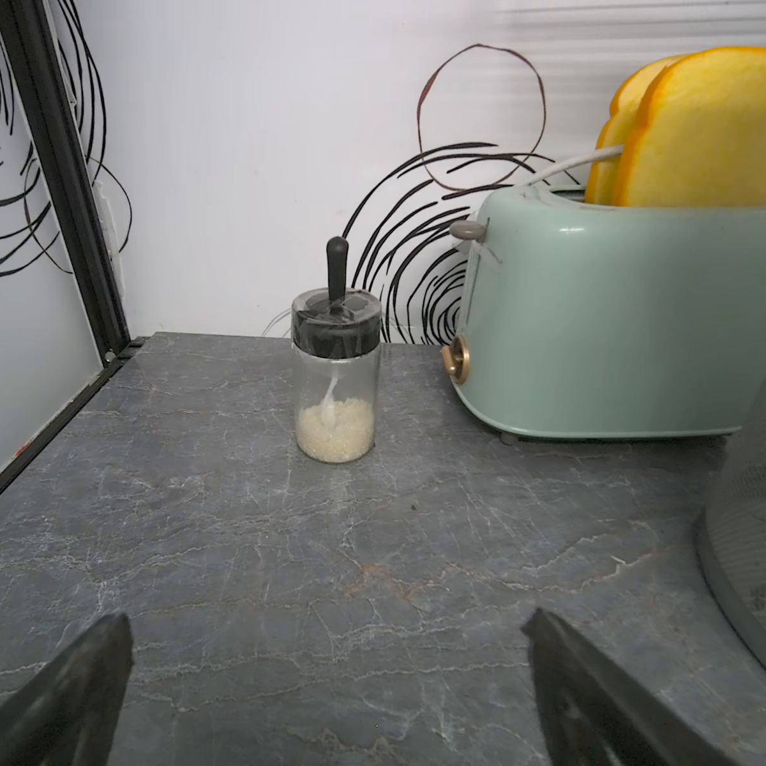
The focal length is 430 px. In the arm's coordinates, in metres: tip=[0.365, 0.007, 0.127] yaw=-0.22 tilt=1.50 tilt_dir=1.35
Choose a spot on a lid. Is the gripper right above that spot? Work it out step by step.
Lid: at (336, 315)
Going straight down, the gripper lands: below the image
Error right in the image ≈ 0.007 m
Error up in the image ≈ 0.204 m
Image right, in the arm's axes = (cos(yaw), sin(yaw)) = (cos(-0.22), sin(-0.22)) = (0.976, -0.218)
Image up, in the arm's axes = (-sin(yaw), cos(yaw)) = (0.218, 0.976)
Move = error right × image right + error up × image up = 0.007 × (0.976, -0.218) + 0.204 × (0.218, 0.976) = (0.051, 0.198) m
New position = tip + move = (0.365, 0.007) + (0.051, 0.198) = (0.416, 0.205) m
Distance to move = √(0.051² + 0.198²) = 0.204 m
Lined up (within 0.02 m)? 0.204 ≥ 0.02, so no
